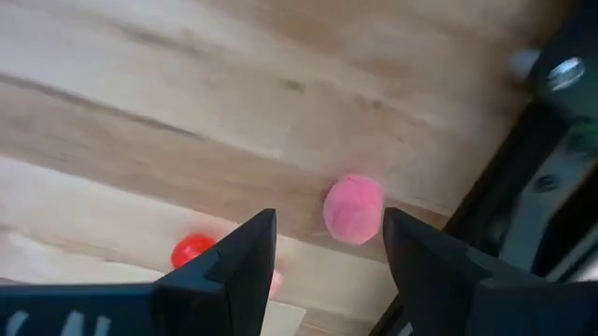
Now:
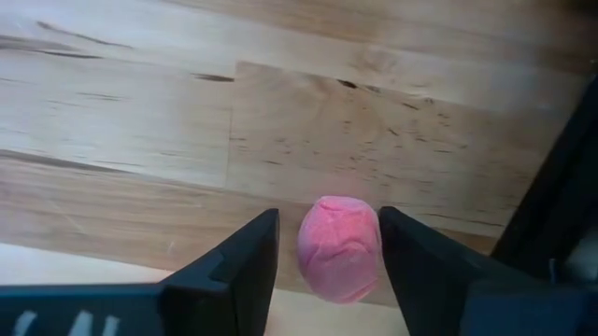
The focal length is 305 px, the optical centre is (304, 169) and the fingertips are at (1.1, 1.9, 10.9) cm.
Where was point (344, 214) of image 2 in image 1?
[360, 187]
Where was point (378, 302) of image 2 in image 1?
[374, 258]
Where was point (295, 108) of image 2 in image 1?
[341, 114]
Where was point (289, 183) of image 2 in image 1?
[326, 162]
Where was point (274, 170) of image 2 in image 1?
[318, 152]
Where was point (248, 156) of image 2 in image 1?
[302, 140]
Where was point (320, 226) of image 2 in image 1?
[343, 194]
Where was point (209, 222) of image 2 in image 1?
[260, 183]
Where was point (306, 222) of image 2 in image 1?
[334, 190]
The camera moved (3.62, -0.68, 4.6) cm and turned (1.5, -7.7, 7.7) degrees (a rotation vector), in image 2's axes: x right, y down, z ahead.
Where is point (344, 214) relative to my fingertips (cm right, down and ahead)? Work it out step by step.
Same point in image 1: (360, 187)
Lens distortion: small
Corrected for the turn = (360, 187) rotated by (-1.5, 7.7, -7.7) degrees = (406, 185)
Parallax in x = 406 - 344 = 62 px
Pixels from centre = 406 - 304 = 102 px
Depth = (focal length * move right - pixels from centre * move ahead) / parallax = (305 * 3.62 - 102 * 4.6) / 62 = (1104.1 - 469.2) / 62 = 634.9 / 62 = 10.2 cm
Right of the camera = (x - centre x) * depth / focal length = (344 - 304) * 10.2 / 305 = 1.3 cm
Down from the camera = (y - centre y) * depth / focal length = (214 - 169) * 10.2 / 305 = 1.5 cm
Offset = (right, down, depth) - fingertips = (1.3, 1.5, 10.2) - (1.1, 1.9, 10.9) = (0.2, -0.4, -0.7) cm
Between the fingers? yes
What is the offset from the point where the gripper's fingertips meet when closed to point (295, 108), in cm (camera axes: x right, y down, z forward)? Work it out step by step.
Same point in image 1: (341, 114)
Lens distortion: small
Corrected for the turn = (341, 114) rotated by (-1.5, 7.7, -7.7) degrees = (376, 114)
Parallax in x = 376 - 295 = 81 px
Pixels from centre = 376 - 304 = 72 px
Depth = (focal length * move right - pixels from centre * move ahead) / parallax = (305 * 3.62 - 72 * 4.6) / 81 = (1104.1 - 331.2) / 81 = 772.9 / 81 = 9.5 cm
Right of the camera = (x - centre x) * depth / focal length = (295 - 304) * 9.5 / 305 = -0.3 cm
Down from the camera = (y - centre y) * depth / focal length = (108 - 169) * 9.5 / 305 = -1.9 cm
Offset = (right, down, depth) - fingertips = (-0.3, -1.9, 9.5) - (1.1, 1.9, 10.9) = (-1.4, -3.8, -1.4) cm
Between the fingers? no
